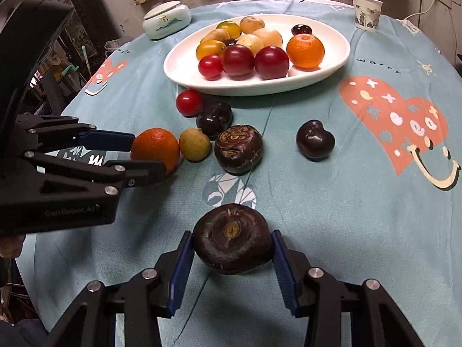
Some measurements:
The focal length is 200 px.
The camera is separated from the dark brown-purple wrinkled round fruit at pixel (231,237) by 10.9 centimeters.
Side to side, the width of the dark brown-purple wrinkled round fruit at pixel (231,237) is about 4.5 centimeters.
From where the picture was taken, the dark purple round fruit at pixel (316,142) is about 13.9 centimeters away.
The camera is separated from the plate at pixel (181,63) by 24.3 centimeters.
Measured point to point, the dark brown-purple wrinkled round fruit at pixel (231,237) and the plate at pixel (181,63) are 25.7 centimeters apart.
